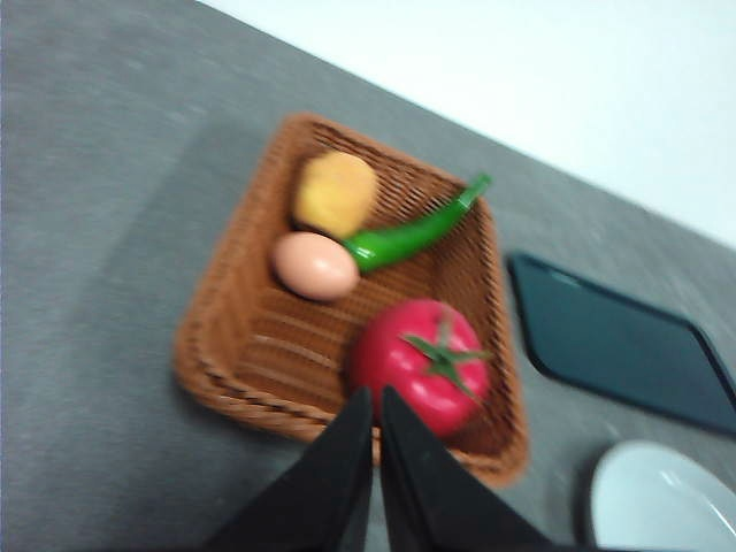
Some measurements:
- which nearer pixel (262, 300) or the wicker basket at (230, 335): the wicker basket at (230, 335)
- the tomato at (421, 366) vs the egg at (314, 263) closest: the tomato
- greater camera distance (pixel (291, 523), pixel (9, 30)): pixel (9, 30)
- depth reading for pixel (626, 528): 0.361 m
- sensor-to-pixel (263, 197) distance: 0.340 m
